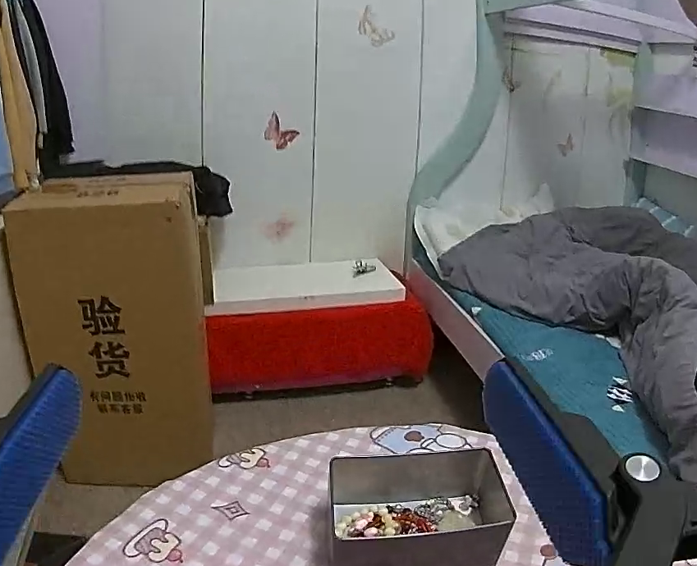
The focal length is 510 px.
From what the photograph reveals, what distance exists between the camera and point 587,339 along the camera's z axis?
1294mm

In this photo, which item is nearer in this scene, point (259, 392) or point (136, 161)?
point (136, 161)

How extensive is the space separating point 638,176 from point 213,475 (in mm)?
2341

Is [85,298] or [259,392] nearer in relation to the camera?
[85,298]

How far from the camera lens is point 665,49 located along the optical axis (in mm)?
1787

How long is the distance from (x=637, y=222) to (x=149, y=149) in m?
1.772

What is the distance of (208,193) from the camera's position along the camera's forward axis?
147.0 centimetres

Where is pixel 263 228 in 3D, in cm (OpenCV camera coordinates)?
(-30.9, -19.8, 181.8)

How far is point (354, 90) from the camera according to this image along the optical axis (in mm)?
1705

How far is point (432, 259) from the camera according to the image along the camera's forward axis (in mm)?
1747

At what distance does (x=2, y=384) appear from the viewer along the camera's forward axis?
0.936 meters

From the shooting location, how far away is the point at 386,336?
1687 millimetres

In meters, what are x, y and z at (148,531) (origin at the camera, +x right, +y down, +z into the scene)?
(-0.169, 0.228, 0.389)

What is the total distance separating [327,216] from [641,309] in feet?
3.751

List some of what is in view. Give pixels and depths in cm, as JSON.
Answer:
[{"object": "grey duvet", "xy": [640, 308], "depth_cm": 115.8}, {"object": "tall cardboard box", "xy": [115, 349], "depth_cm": 111.1}, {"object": "red bench", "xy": [312, 340], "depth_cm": 162.3}, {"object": "grey metal tin", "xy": [416, 550], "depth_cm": 34.4}]

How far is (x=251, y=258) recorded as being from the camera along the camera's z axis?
184.9 centimetres

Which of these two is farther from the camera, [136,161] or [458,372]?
[458,372]

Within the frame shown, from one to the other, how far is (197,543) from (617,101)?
2321mm
